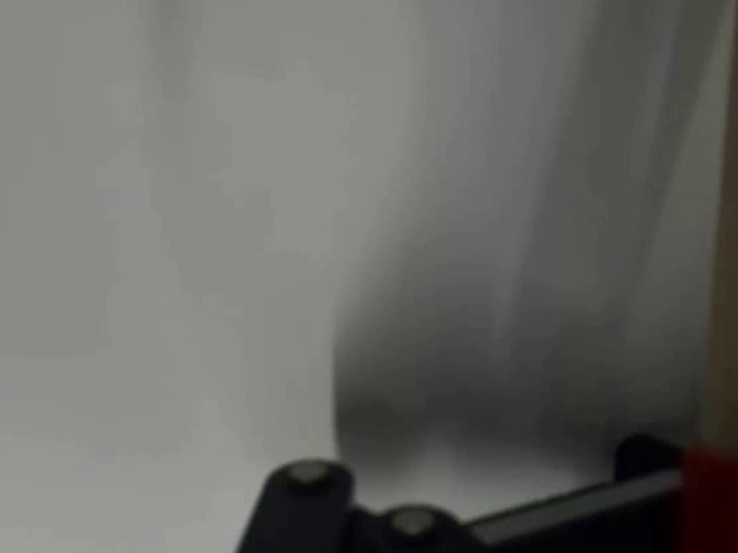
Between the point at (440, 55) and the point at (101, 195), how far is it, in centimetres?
5.4 cm.
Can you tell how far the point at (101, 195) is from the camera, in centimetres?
15.1 cm.
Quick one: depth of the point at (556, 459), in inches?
6.2 in.
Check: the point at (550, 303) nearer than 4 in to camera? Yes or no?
No.
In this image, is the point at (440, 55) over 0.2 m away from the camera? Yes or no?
No.
